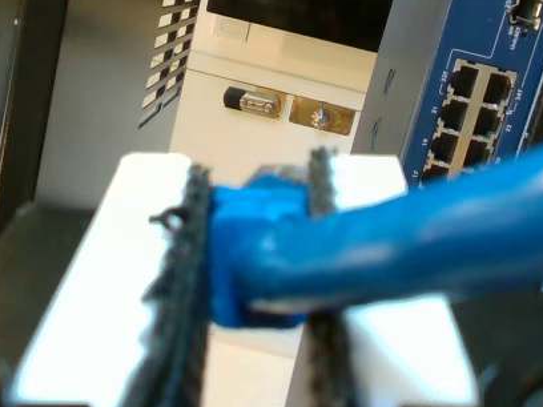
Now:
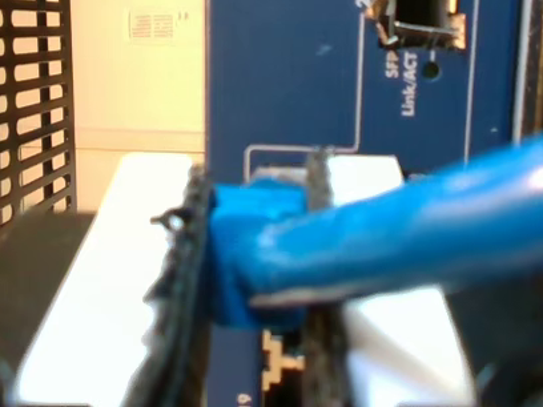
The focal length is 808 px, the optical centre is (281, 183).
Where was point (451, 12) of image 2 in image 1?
[536, 16]
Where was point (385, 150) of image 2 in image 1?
[500, 59]
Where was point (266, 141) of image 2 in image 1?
[460, 47]
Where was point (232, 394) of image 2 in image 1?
[421, 138]
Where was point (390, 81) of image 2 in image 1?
[509, 35]
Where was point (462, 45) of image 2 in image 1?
[536, 29]
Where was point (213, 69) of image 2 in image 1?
[449, 17]
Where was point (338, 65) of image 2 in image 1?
[493, 26]
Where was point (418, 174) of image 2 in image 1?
[510, 70]
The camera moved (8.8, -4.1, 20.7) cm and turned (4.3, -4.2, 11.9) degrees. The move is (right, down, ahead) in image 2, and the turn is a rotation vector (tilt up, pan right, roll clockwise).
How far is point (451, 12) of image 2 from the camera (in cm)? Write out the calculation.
Match in image 1: (536, 16)
Lens distortion: small
Without the rotation = (536, 16) rotated by (-4.3, 4.2, -11.9) degrees = (563, 19)
Parallax in x = 563 − 451 = 112 px
Pixels from centre = 563 − 281 = 282 px
Depth = (focal length × move right − pixels from centre × move ahead) / parallax = (808 × 8.8 − 282 × 20.7) / 112 = (7110.4 − 5837.4) / 112 = 1273 / 112 = 11.4 cm
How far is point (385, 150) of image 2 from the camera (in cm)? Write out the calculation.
Match in image 1: (500, 59)
Lens distortion: small
Without the rotation = (500, 59) rotated by (-4.3, 4.2, -11.9) degrees = (537, 69)
Parallax in x = 537 − 385 = 152 px
Pixels from centre = 537 − 281 = 256 px
Depth = (focal length × move right − pixels from centre × move ahead) / parallax = (808 × 8.8 − 256 × 20.7) / 152 = (7110.4 − 5299.2) / 152 = 1811.2 / 152 = 11.9 cm
